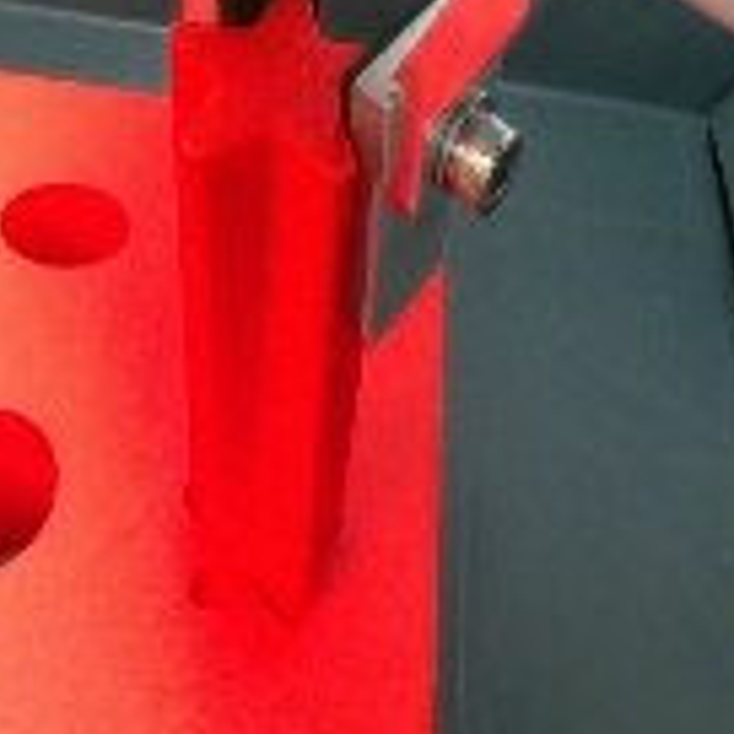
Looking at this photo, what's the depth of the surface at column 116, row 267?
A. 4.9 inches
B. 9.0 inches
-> B
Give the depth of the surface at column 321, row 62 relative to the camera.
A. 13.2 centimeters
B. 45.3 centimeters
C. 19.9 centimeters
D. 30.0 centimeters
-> A
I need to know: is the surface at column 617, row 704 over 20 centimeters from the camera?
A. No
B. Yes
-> B
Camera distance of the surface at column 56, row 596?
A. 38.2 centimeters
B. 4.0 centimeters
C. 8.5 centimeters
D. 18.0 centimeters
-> D
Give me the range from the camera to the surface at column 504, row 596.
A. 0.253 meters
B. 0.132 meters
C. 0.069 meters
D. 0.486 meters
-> A
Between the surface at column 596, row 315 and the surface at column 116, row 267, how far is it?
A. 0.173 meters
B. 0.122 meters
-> A
